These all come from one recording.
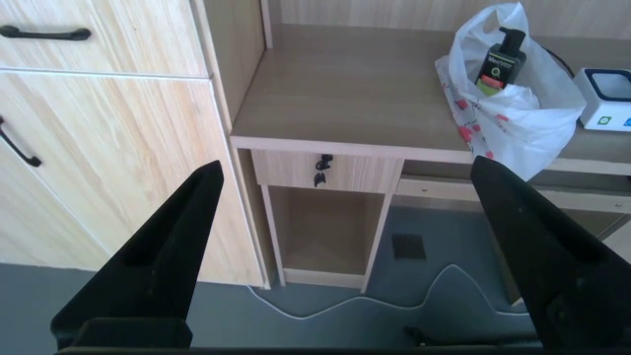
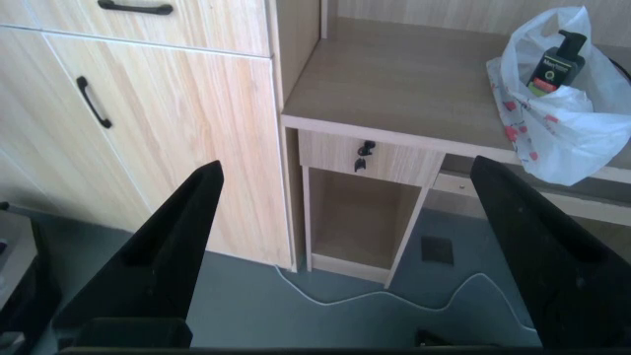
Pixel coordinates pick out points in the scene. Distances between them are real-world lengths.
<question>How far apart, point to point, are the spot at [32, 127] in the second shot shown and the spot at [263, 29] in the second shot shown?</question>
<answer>27.1 inches.</answer>
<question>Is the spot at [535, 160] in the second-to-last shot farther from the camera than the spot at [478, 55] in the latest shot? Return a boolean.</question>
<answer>False</answer>
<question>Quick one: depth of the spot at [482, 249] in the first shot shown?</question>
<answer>46.2 inches.</answer>
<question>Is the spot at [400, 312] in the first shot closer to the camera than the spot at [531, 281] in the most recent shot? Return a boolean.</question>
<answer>False</answer>
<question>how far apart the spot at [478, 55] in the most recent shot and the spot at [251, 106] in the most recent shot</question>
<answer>21.6 inches.</answer>
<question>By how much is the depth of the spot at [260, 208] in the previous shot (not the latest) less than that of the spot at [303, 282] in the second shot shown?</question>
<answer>11.4 inches.</answer>
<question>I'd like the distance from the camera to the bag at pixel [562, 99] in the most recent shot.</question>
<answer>19.1 inches.</answer>
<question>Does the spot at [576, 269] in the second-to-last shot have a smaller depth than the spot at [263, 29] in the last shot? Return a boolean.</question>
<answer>True</answer>
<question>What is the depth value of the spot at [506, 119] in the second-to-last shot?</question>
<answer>19.5 inches.</answer>
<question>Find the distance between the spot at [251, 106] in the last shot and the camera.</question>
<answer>23.7 inches.</answer>
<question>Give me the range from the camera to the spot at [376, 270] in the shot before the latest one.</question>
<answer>44.1 inches.</answer>
